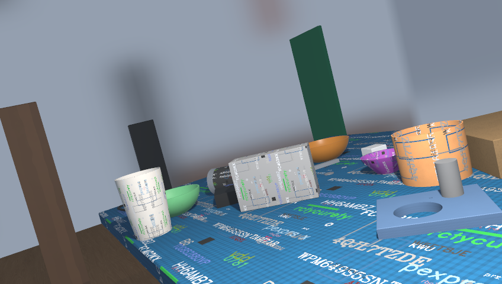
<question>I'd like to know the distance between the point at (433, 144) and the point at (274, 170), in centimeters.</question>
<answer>23.9</answer>
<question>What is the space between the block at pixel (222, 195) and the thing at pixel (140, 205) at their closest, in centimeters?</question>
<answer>9.1</answer>
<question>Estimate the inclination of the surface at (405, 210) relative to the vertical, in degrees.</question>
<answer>0</answer>
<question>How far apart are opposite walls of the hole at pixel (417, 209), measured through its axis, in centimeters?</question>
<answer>5.1</answer>
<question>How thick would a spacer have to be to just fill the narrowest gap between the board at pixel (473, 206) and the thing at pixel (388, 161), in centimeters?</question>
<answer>15.7</answer>
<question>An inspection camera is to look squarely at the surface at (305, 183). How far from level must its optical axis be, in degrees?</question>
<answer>0</answer>
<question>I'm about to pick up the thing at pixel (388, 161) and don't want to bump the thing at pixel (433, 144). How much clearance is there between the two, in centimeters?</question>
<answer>2.3</answer>
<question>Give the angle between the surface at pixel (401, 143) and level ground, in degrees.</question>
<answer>90</answer>
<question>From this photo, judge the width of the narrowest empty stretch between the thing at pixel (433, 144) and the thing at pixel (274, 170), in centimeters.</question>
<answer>12.7</answer>
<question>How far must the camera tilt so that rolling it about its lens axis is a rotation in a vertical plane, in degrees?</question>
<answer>5</answer>
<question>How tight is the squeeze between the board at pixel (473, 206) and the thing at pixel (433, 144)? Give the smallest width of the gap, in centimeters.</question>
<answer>5.8</answer>
